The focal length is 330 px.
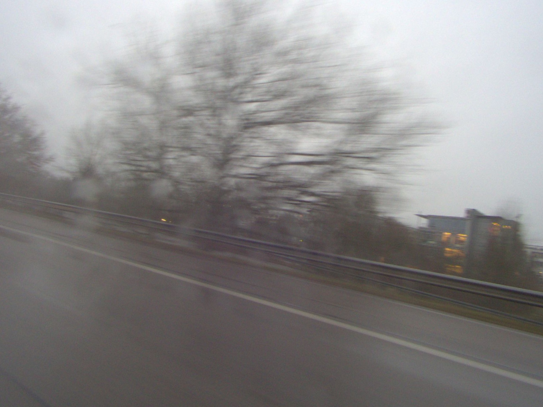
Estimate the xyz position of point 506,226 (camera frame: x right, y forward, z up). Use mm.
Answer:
(19119, 28349, -1789)

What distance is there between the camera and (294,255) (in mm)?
9955

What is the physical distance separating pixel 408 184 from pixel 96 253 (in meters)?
12.8

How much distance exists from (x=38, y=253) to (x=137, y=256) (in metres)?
2.22

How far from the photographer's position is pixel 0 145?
32.4m

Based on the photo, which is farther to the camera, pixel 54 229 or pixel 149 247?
pixel 54 229

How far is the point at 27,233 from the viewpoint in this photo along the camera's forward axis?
993cm

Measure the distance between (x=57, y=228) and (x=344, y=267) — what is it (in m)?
10.5

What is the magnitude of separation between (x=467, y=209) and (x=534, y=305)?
264 feet

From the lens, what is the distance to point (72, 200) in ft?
84.2

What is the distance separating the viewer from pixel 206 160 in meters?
16.5

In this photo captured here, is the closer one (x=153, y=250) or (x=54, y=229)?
(x=153, y=250)

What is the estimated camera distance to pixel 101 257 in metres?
7.85

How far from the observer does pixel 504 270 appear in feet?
91.1

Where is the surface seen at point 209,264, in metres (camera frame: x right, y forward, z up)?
(-1.72, 9.13, -1.62)

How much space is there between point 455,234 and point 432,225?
17.4 feet

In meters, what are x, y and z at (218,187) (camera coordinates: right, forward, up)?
(-2.50, 15.58, 0.73)

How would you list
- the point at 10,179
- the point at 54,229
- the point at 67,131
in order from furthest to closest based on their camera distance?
the point at 10,179 → the point at 67,131 → the point at 54,229

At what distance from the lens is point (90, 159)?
2618cm

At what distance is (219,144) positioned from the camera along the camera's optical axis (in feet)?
47.8

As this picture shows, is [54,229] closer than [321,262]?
No

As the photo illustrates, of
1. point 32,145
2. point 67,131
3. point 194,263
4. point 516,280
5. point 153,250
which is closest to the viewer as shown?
point 194,263

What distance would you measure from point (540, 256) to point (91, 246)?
107ft
